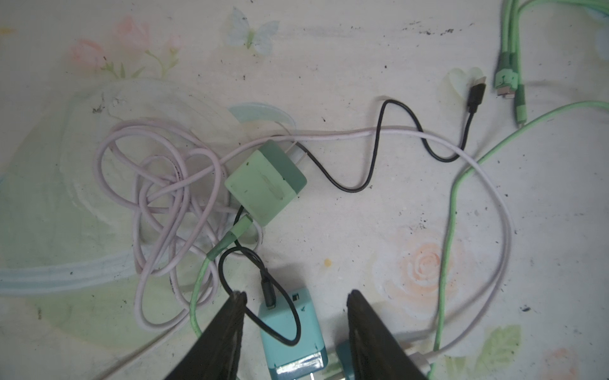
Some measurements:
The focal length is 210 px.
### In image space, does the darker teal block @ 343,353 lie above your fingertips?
No.

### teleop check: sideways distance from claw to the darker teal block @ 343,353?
For the darker teal block @ 343,353: 3.6cm right.

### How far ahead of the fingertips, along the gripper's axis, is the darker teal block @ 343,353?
2.9cm or so.

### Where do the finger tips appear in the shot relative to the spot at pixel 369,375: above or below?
The finger tips appear above the spot at pixel 369,375 in the shot.

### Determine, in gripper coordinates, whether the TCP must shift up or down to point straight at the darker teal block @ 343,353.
It's down.

